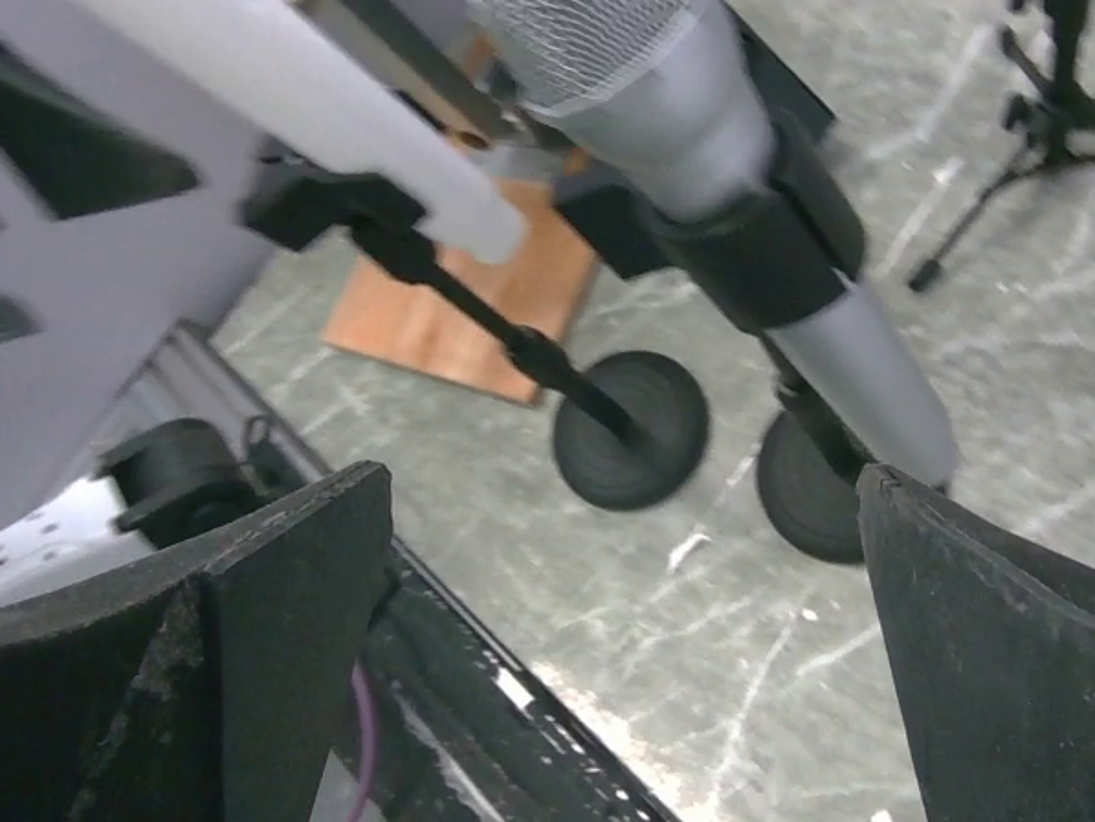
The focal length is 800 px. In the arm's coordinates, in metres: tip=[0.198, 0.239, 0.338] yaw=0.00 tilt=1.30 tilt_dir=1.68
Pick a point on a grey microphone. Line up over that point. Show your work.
Grey microphone: pixel (600, 15)
Where the gripper would land: (875, 639)
Gap right in the picture: about 0.009 m, ignoring height (the point only appears left of the landing spot because of the viewpoint)
Gap up in the picture: about 0.081 m
Picture right, in the arm's axes = (cos(yaw), sin(yaw)) = (cos(0.00), sin(0.00)) = (1.000, 0.000)
Picture up, in the arm's axes = (-sin(yaw), cos(yaw)) = (0.000, 1.000)
Move = gap right * picture right + gap up * picture up = 0.009 * (1.000, 0.000) + 0.081 * (0.000, 1.000) = (0.009, 0.081) m
Target = tip + move = (0.198, 0.239) + (0.009, 0.081) = (0.207, 0.320) m
Length of the move = sqrt(0.009^2 + 0.081^2) = 0.081 m
Lined up before the move (within 0.02 m)? 0.081 >= 0.02, so no
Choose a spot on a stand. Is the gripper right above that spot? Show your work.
Stand: pixel (1066, 114)
Where the gripper would land: (875, 639)
Gap right in the picture: about 0.142 m
Gap up in the picture: about 0.263 m
Picture right, in the arm's axes = (cos(yaw), sin(yaw)) = (cos(0.00), sin(0.00)) = (1.000, 0.000)
Picture up, in the arm's axes = (-sin(yaw), cos(yaw)) = (0.000, 1.000)
Move = gap right * picture right + gap up * picture up = 0.142 * (1.000, 0.000) + 0.263 * (0.000, 1.000) = (0.142, 0.263) m
Target = tip + move = (0.198, 0.239) + (0.142, 0.263) = (0.340, 0.502) m
Length of the move = sqrt(0.142^2 + 0.263^2) = 0.299 m
Lined up (within 0.02 m)? 0.299 >= 0.02, so no
